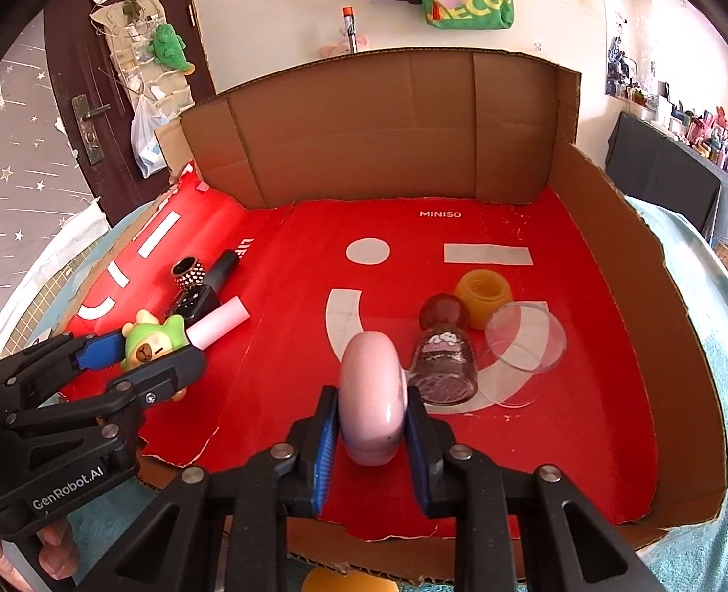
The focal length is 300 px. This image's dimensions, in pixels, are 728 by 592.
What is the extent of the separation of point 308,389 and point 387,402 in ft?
0.216

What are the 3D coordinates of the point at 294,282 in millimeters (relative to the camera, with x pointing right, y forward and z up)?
(-48, 205, 10)

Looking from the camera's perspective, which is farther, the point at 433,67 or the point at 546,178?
the point at 546,178

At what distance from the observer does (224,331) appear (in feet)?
0.574

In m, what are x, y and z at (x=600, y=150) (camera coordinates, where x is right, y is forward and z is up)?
(1.073, 0.936, 0.700)

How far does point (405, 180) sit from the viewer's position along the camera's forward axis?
253mm

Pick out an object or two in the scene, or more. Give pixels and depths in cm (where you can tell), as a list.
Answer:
- toy (151, 344): 11.9 cm
- clear cup (525, 344)
- brown bottle (444, 357): 11.8 cm
- yellow cap (484, 291): 15.7 cm
- pink egg-shaped case (374, 401): 9.5 cm

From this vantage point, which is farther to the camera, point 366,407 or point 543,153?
point 543,153

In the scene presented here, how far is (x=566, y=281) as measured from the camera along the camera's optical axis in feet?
0.536

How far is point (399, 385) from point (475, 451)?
0.120 feet

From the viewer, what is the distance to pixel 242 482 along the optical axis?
61 mm

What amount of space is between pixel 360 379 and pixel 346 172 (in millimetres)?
213

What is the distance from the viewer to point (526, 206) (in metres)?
0.234

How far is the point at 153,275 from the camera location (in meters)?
0.216

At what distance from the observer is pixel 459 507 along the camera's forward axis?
2.36 inches

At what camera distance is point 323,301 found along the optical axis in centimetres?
18.9

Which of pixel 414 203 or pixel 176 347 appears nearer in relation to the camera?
pixel 176 347

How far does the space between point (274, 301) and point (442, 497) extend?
0.534 feet
